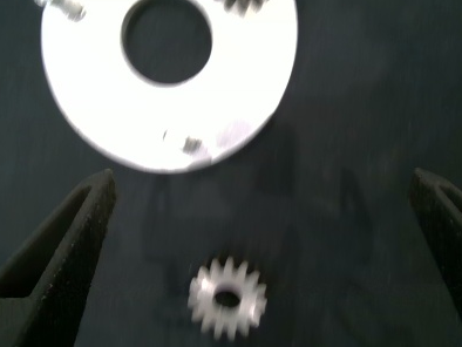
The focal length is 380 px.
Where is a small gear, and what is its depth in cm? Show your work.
Location: (217, 280)
Edge pixels: (191, 295), (265, 301)
Apparent size = √((265 − 191)² + (301 − 295)²) = 74 px
Physical size ≈ 4.2 cm
Depth = focal length × physical size ÷ apparent size = 380 × 4.2 ÷ 74 = 21.6 cm
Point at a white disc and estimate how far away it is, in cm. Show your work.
Location: (165, 127)
Edge pixels: (48, 79), (289, 79)
Apparent size = 289 − 48 = 241 px
Physical size ≈ 12.9 cm
Depth = focal length × physical size ÷ apparent size = 380 × 12.9 ÷ 241 = 20.3 cm
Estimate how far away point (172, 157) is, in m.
0.21
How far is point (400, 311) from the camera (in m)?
0.22
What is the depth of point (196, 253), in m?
0.23
